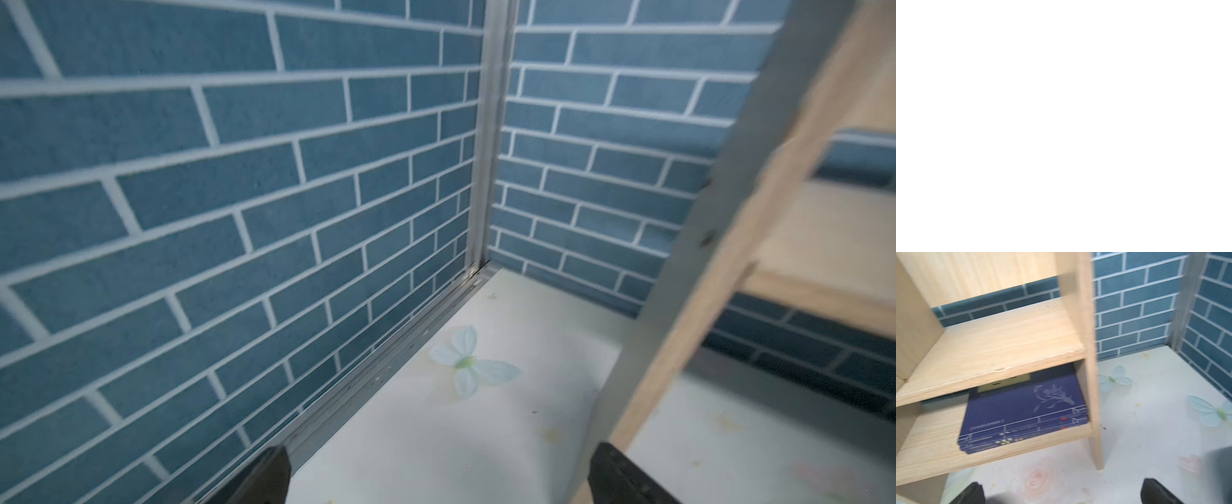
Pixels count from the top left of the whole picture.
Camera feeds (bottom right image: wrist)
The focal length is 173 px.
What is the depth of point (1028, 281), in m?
0.243
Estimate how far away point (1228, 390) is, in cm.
45.2
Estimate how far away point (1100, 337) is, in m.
0.539
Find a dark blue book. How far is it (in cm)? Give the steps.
Pixel: (1023, 413)
Edges: (1012, 385), (1026, 439)
Span in the image = sqrt((1026 - 1012)**2 + (439 - 385)**2) = 56 px
Actual span ~ 9.0 cm
Depth = focal length * actual span / span in the image = 173 * 9.0 / 56 = 27.8 cm
